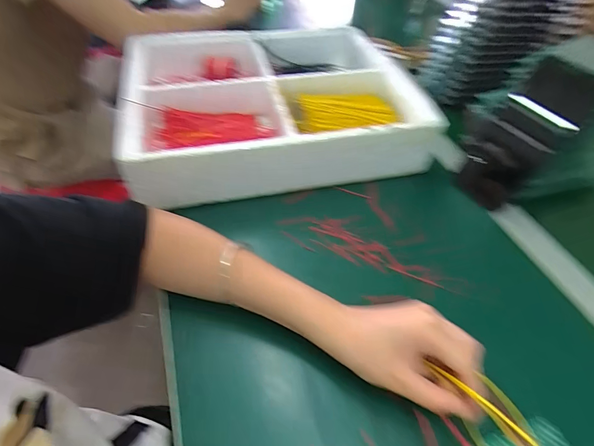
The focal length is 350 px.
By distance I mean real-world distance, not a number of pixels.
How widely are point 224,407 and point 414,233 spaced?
0.895 feet

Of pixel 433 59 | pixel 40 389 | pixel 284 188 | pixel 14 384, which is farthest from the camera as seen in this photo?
pixel 433 59

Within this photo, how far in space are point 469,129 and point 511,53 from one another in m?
0.179

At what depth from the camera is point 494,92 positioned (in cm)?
44.6

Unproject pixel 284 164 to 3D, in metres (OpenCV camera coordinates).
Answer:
(-0.014, -0.068, 0.401)

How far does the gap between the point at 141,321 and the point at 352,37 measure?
997 millimetres

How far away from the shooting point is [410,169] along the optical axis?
0.461 m

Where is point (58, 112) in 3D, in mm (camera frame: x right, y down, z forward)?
(-532, -247, 770)

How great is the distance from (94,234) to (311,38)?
18.95 inches

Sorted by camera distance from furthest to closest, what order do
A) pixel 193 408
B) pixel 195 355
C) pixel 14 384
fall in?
pixel 195 355, pixel 193 408, pixel 14 384

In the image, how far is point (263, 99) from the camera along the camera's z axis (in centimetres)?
48.3

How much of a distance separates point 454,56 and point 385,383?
1.823ft

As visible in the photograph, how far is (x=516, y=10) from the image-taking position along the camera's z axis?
1.745ft

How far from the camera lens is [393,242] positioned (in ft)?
1.292

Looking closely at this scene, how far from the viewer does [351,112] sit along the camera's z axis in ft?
1.593

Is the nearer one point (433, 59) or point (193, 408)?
point (193, 408)

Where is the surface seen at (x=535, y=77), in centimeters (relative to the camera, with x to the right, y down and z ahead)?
(26.1, -15.9, 37.8)

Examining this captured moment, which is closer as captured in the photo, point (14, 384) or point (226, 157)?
point (14, 384)

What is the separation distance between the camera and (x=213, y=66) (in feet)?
1.929

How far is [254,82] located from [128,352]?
975 mm

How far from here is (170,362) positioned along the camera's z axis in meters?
0.290

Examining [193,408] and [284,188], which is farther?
[284,188]

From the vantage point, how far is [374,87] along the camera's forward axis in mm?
527
